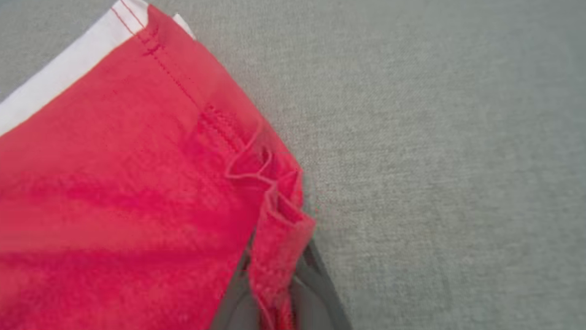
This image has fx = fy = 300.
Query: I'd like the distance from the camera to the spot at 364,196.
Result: Seen from the camera, the spot at 364,196 lies at a depth of 98 mm.
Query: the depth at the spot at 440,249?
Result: The distance between the lens and the spot at 440,249 is 89 mm.
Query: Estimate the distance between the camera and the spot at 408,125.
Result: By my estimate, the spot at 408,125 is 111 mm from the camera.
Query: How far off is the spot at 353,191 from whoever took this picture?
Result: In this image, the depth of the spot at 353,191 is roughly 100 mm.
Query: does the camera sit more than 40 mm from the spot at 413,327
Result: yep
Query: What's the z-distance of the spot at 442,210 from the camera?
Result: The camera's distance to the spot at 442,210 comes out to 95 mm.
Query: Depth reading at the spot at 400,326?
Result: From where the picture was taken, the spot at 400,326 is about 79 mm away.
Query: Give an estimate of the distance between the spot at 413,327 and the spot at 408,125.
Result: Going straight from the spot at 413,327 to the spot at 408,125 covers 66 mm.
